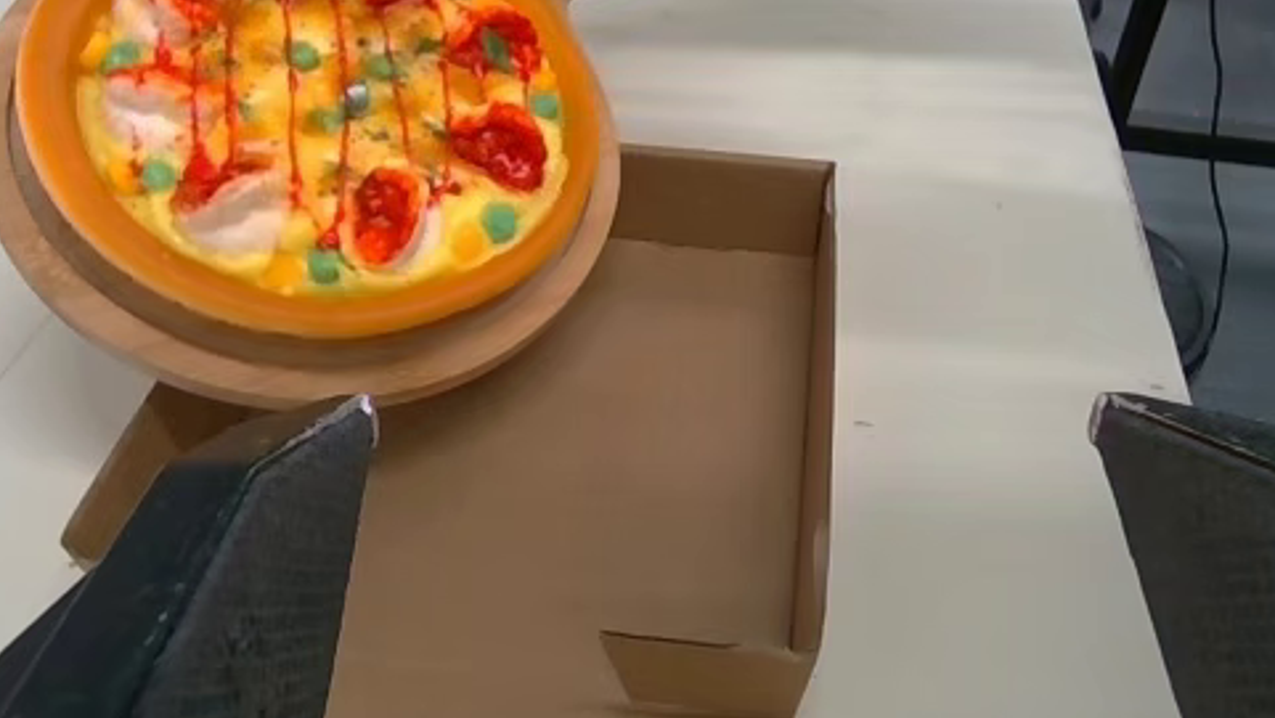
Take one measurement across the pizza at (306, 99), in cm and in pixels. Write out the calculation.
True size ≈ 14.2 cm
Edge pixels: (75, 99), (563, 99)
Apparent size = 563 − 75 = 488 px
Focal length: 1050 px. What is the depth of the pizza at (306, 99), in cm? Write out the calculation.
Depth = focal length × true size / apparent size = 1050 × 14.2 / 488 = 30.6 cm
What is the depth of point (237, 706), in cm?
6.7
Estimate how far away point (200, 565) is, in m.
0.065
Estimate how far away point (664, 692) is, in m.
0.255
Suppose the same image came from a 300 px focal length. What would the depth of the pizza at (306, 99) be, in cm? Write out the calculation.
Depth = focal length × true size / apparent size = 300 × 14.2 / 488 = 8.7 cm
